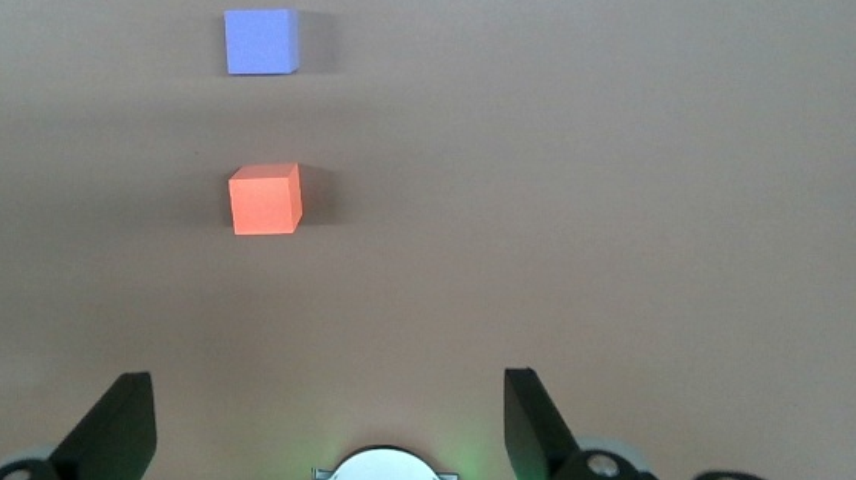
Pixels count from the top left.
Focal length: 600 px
How deep is the blue block at pixel <261, 37> relative to the fingertips, in the gripper's pointing direction?
a: 87.0 centimeters
b: 41.9 centimeters
c: 60.4 centimeters
-> b
How should I move — left/right, up/down — so the gripper aims at the blue block at pixel <261, 37>?
a: 8.7 centimeters left and 13.2 centimeters down
b: 8.7 centimeters left and 13.2 centimeters up
c: 8.7 centimeters right and 13.2 centimeters up
d: 8.7 centimeters right and 13.2 centimeters down
-> b
In 3D, how far are the fingertips from the orange block at pixel <264, 190>?
a: 44.9 centimeters
b: 20.5 centimeters
-> a
